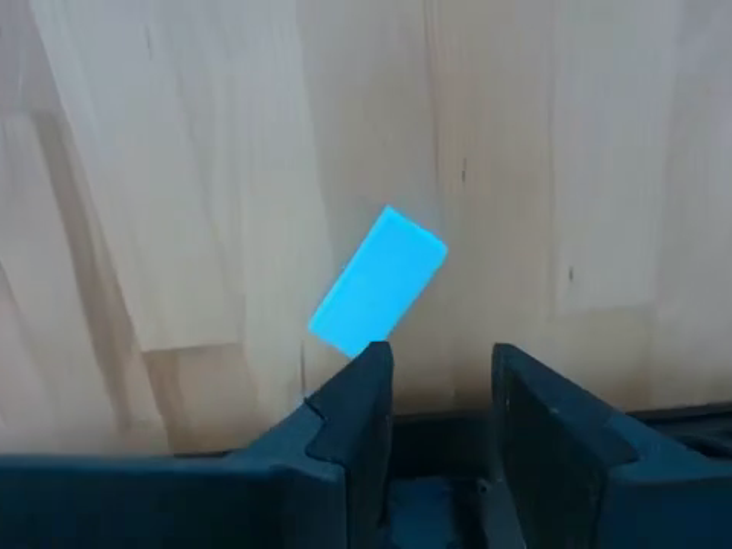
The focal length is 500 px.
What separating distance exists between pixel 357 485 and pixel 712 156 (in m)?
0.21

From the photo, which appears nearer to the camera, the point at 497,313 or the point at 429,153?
the point at 429,153

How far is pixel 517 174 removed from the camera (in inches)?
7.81

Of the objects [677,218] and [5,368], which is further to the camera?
[5,368]

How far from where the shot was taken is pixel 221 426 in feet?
0.79

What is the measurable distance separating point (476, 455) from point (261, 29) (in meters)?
0.19

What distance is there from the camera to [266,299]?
8.60 inches

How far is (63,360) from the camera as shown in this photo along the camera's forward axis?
0.758 ft

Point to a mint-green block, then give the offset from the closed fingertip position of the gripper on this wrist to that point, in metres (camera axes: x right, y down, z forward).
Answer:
(377,282), offset (-0.012, -0.017, 0.100)

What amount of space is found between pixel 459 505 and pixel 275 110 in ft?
0.60

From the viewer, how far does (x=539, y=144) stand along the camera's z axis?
0.637 ft

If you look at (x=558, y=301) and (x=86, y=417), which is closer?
(x=558, y=301)

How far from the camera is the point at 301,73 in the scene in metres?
0.19

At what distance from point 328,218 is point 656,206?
0.454ft

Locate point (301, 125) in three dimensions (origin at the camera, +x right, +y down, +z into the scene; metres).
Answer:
(-0.025, -0.058, 0.195)

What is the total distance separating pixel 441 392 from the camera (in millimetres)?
231

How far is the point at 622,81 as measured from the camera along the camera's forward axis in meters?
0.18

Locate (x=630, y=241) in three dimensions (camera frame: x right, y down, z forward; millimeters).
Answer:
(114, -14, 206)
